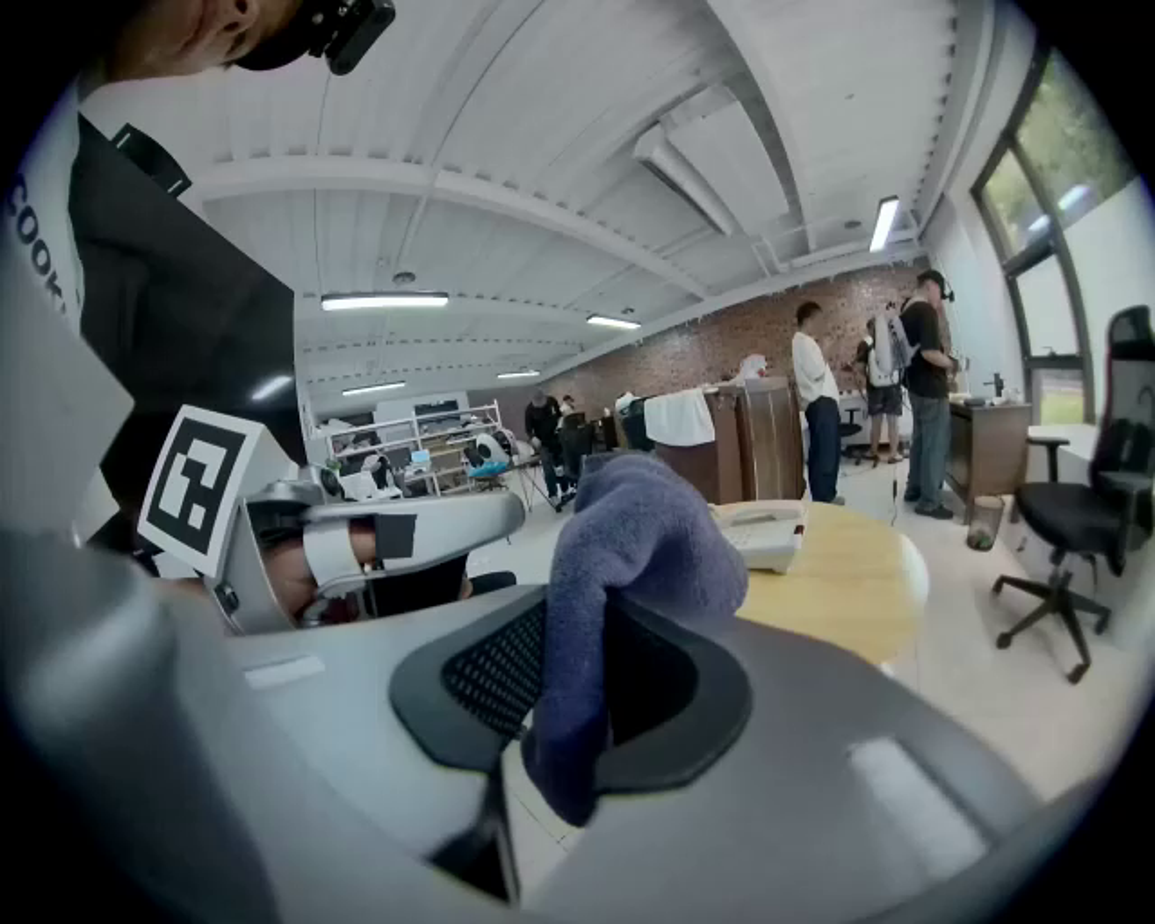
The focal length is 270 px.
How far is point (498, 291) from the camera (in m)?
3.109
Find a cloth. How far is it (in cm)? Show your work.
Pixel: (675, 419)
Opposite edges: (673, 394), (683, 444)
Apparent size = √((683 − 673)² + (444 − 394)²) = 51 px
Real size ≈ 22.7 cm
Distance = focal length × real size / apparent size = 270 × 22.7 / 51 = 120.2 cm
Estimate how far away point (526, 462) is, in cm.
293.4
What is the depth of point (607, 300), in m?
3.920
